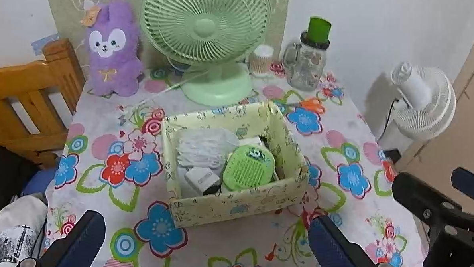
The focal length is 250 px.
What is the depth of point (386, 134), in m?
1.100
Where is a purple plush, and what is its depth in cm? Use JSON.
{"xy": [113, 36], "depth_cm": 47.6}
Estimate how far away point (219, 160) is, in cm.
38.3
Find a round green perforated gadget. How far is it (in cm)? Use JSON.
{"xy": [250, 167], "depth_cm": 38.2}
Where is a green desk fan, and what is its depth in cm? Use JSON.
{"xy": [205, 12], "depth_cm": 33.0}
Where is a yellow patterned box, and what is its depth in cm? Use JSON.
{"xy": [250, 120], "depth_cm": 41.9}
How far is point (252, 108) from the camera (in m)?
0.402
